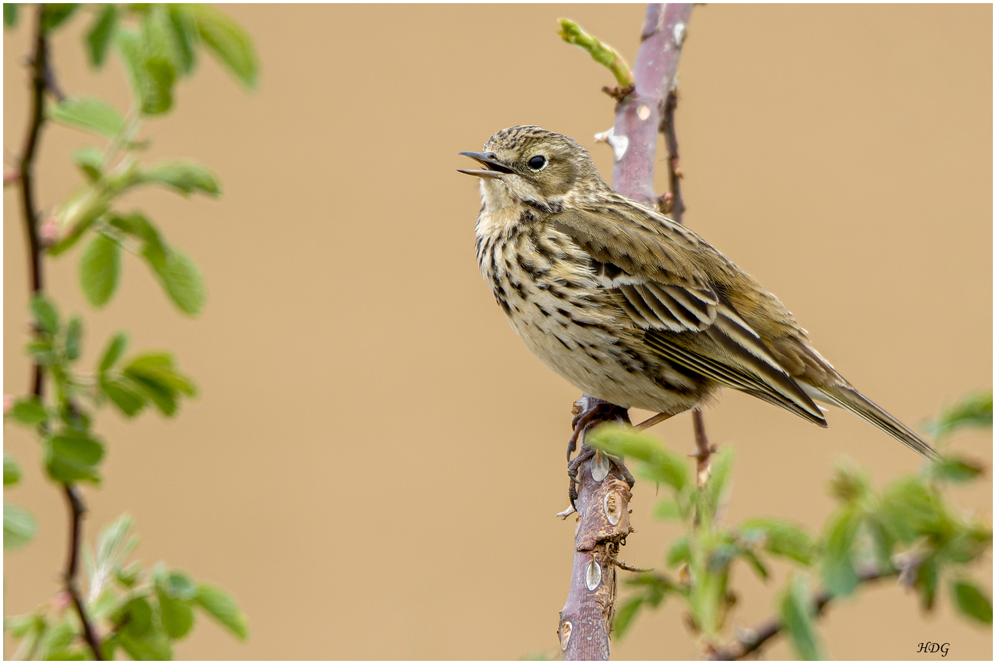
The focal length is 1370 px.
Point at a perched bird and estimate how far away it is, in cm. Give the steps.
Location: (636, 292)
Endpoints: (460, 169), (930, 456)
Size in the image = sqrt((930 - 460)^2 + (456 - 169)^2) = 551 px
Actual size ≈ 14.1 cm
Distance = focal length * actual size / size in the image = 1370 * 14.1 / 551 = 35.1 cm
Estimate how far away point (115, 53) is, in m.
0.199
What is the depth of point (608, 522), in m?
0.275
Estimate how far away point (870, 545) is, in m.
0.184
